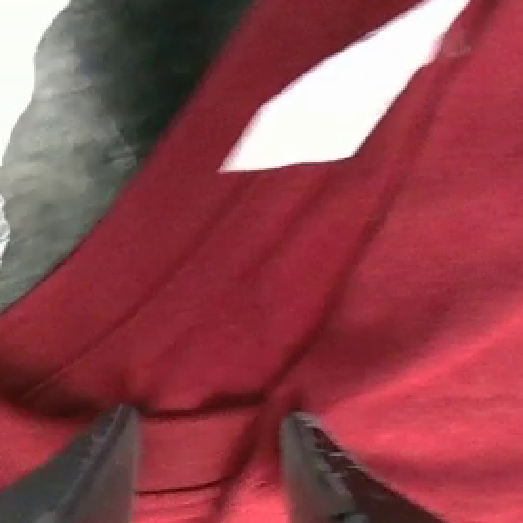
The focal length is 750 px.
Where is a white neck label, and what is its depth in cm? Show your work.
Location: (350, 100)
Endpoints: (335, 56), (381, 119)
Size in the image = sqrt((381 - 335)^2 + (119 - 56)^2) = 78 px
True size: about 1.3 cm
Depth = focal length * true size / size in the image = 750 * 1.3 / 78 = 12.5 cm
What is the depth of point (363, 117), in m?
0.121
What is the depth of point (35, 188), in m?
0.128
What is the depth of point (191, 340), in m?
0.140
